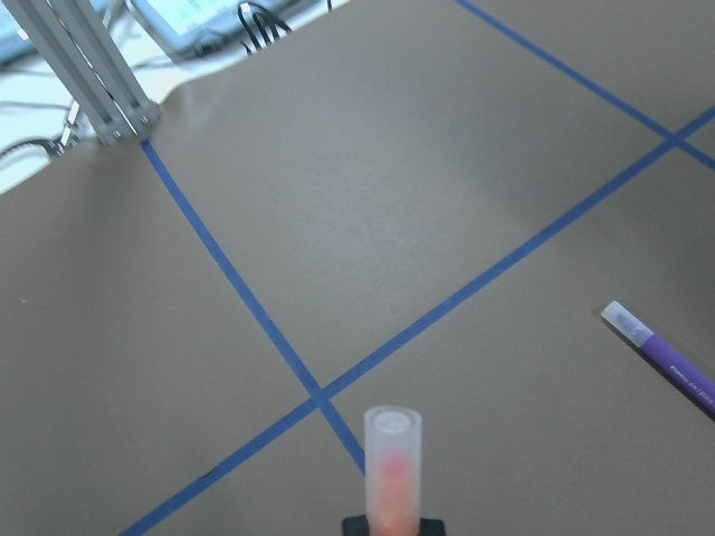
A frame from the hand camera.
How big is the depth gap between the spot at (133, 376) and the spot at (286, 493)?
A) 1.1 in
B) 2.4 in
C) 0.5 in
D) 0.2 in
B
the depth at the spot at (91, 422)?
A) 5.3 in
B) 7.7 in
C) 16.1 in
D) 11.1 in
C
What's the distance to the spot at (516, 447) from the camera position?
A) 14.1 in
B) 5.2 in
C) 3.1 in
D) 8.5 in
A
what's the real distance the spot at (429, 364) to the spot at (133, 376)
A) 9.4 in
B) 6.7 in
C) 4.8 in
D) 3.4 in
A
